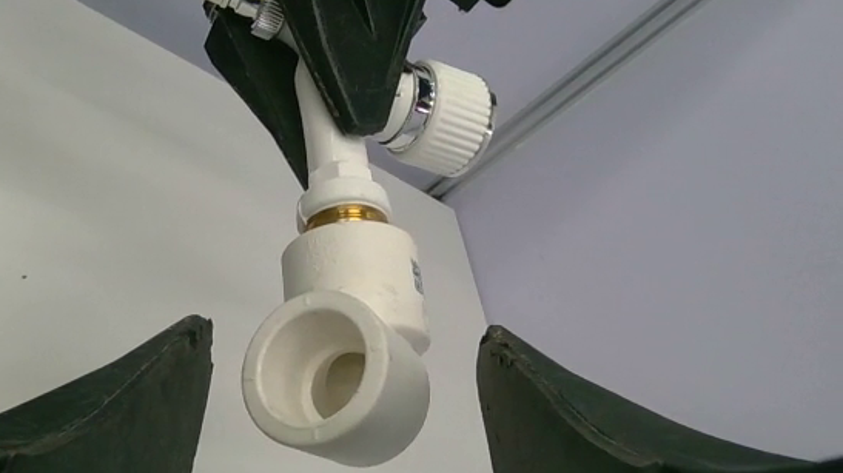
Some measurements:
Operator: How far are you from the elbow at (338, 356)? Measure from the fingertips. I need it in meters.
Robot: 0.008
